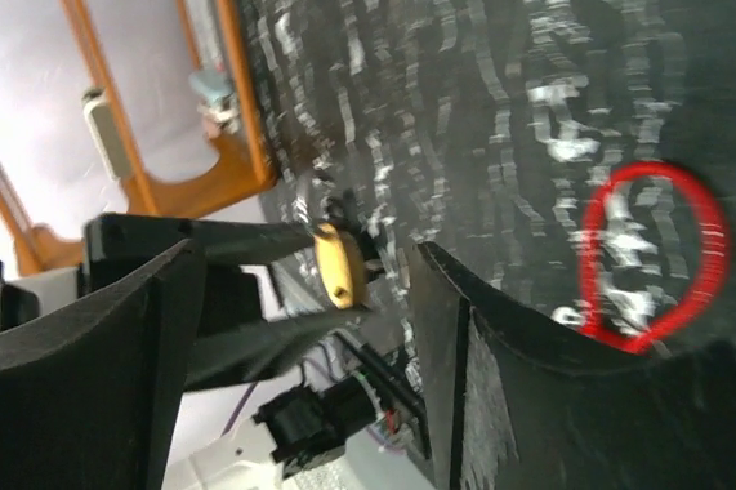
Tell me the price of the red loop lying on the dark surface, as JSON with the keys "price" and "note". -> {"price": null, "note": "The price can't be told from the photo."}
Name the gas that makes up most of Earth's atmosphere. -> Nitrogen makes up most of Earth's atmosphere.
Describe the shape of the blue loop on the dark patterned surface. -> The loop is red, not blue; roughly teardrop-shaped.
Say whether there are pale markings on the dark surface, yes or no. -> Yes, the dark surface has rows of pale markings.
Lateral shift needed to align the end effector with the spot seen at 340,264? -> 12 mm to the right.
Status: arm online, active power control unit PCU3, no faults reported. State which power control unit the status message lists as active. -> The active power control unit is PCU3.
